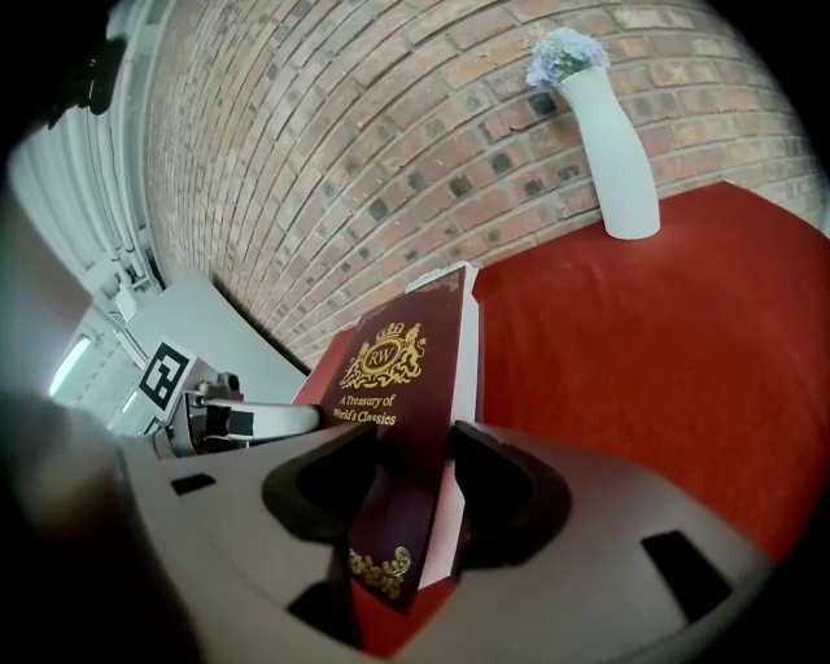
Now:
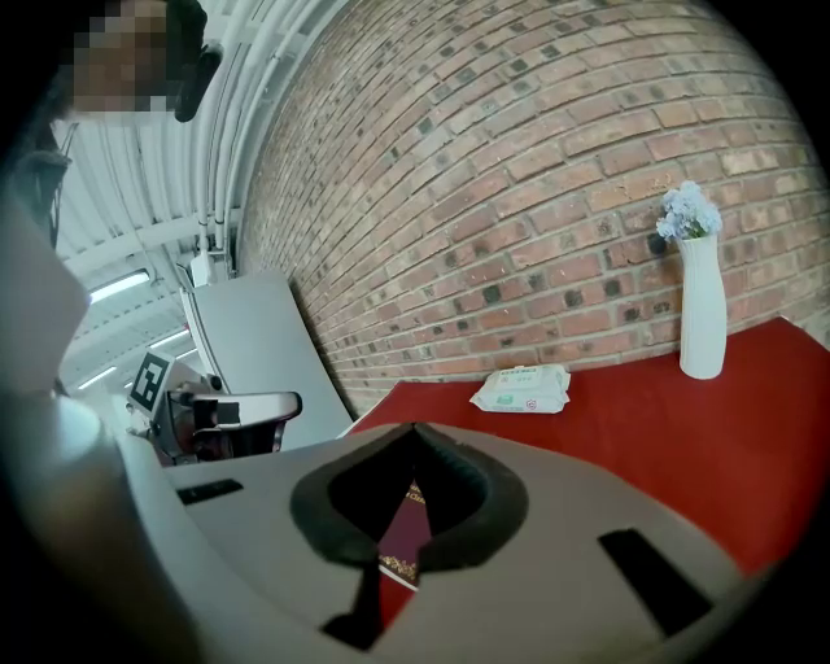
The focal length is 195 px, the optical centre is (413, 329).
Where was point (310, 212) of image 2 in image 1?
[201, 198]
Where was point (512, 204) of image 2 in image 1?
[368, 110]
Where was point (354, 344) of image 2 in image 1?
[287, 312]
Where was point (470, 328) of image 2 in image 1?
[372, 254]
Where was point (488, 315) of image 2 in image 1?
[383, 234]
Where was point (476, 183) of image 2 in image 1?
[328, 104]
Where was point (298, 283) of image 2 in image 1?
[218, 274]
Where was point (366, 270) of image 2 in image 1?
[264, 233]
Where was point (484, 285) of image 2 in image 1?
[368, 203]
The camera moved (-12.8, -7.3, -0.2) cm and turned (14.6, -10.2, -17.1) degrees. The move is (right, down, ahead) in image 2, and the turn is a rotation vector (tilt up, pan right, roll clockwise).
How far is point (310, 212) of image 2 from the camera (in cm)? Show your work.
In image 1: (201, 198)
Lens distortion: too large to triangulate
Depth ≈ 74.9 cm
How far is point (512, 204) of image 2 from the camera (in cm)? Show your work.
In image 1: (368, 110)
Lens distortion: too large to triangulate
Depth ≈ 34.6 cm
